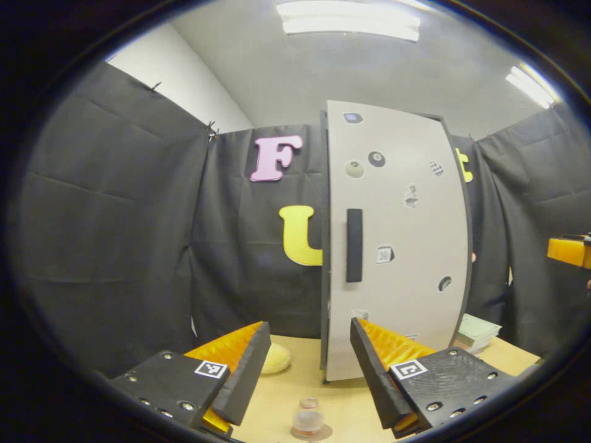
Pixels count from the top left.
### Find the depth of the tall grey cabinet door at 397,245.
1) 15 centimetres
2) 24 centimetres
3) 37 centimetres
3

### How distant is the spot at 283,152 from the tall grey cabinet door at 397,245?
1) 46 centimetres
2) 90 centimetres
3) 64 centimetres
4) 127 centimetres
2

### I'm trying to tell which is farther from the camera, the spot at 311,130 or the spot at 424,280.
1) the spot at 424,280
2) the spot at 311,130
2

### Of the spot at 224,275 and the spot at 283,152, which lies nearer to the camera?
1) the spot at 224,275
2) the spot at 283,152
1

### Estimate how far from the lens the spot at 451,181 is.
1) 37 centimetres
2) 58 centimetres
3) 93 centimetres
4) 148 centimetres
1

### Compute the norm of the vector from the spot at 424,280 to the spot at 451,181.
1) 17 centimetres
2) 28 centimetres
2

### How far back from the lens is the spot at 196,266?
1) 29 centimetres
2) 16 centimetres
3) 51 centimetres
4) 92 centimetres
4

### Say the depth of the spot at 404,257.
1) 36 centimetres
2) 9 centimetres
3) 4 centimetres
4) 18 centimetres
1

